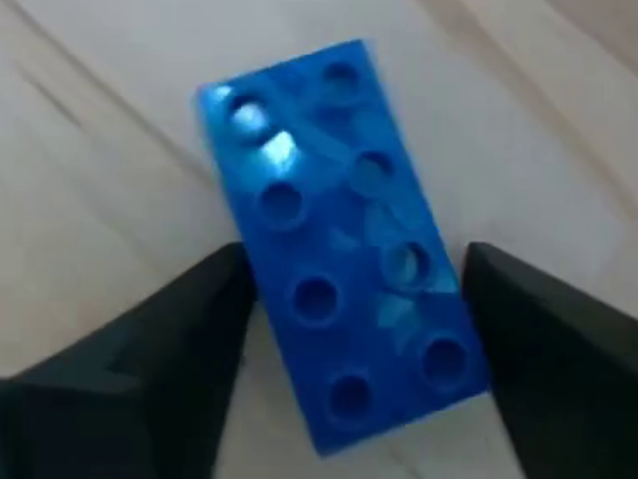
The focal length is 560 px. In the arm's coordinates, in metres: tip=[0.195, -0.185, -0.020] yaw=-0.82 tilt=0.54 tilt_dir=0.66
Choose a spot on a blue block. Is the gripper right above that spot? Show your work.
Blue block: pixel (337, 248)
Where the gripper would land: (356, 269)
Error right in the image: about -0.006 m
Error up in the image: about 0.003 m
Image right, in the arm's axes = (cos(yaw), sin(yaw)) = (cos(-0.82), sin(-0.82)) = (0.682, -0.731)
Image up, in the arm's axes = (-sin(yaw), cos(yaw)) = (0.731, 0.682)
Move = error right * image right + error up * image up = -0.006 * (0.682, -0.731) + 0.003 * (0.731, 0.682) = (-0.002, 0.006) m
New position = tip + move = (0.195, -0.185) + (-0.002, 0.006) = (0.193, -0.179) m
Length of the move = sqrt((-0.002)^2 + 0.006^2) = 0.006 m
Lined up (within 0.02 m)? 0.006 < 0.02, so yes
